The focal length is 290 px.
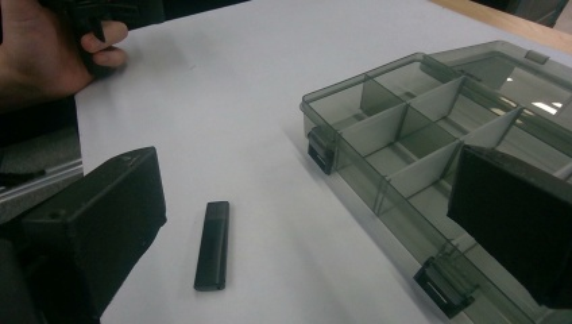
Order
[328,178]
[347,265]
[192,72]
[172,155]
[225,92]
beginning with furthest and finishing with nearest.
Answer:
[192,72], [225,92], [172,155], [328,178], [347,265]

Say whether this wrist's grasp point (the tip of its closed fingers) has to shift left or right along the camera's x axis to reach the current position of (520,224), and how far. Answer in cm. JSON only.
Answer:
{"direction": "right", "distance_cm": 4.8}

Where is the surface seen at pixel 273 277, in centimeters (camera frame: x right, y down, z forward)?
(-0.7, 7.0, 18.0)

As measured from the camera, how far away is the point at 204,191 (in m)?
0.23

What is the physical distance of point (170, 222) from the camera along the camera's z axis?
0.691 ft

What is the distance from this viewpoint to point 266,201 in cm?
21.7

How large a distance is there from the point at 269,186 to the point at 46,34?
0.26m

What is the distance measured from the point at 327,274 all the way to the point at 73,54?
339 mm

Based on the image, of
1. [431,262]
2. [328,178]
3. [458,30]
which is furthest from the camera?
[458,30]

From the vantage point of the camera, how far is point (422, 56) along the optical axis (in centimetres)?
26.5

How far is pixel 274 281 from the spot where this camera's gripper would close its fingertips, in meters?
0.09

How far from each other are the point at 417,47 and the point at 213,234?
0.32 meters

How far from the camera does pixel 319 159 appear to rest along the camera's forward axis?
0.758 feet

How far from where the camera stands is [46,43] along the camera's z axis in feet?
0.91

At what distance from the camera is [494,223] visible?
7.7cm

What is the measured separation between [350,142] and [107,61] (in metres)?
0.29

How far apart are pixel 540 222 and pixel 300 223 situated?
14.9cm

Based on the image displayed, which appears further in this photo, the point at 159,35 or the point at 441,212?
the point at 159,35

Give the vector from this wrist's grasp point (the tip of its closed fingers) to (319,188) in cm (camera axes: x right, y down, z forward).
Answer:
(1.7, 1.1, 11.0)

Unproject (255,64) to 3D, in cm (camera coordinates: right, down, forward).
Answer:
(-3.4, -11.7, 34.6)

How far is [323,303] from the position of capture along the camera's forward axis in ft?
0.55

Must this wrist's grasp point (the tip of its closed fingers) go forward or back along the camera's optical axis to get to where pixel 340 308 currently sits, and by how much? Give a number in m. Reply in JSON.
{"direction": "forward", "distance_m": 0.053}

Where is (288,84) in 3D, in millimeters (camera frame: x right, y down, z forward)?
(3, -84, 315)

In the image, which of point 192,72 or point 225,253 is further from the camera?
point 192,72

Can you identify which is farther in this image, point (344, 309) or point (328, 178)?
point (328, 178)

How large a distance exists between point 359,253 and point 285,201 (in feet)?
0.21

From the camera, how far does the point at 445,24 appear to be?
1.252ft
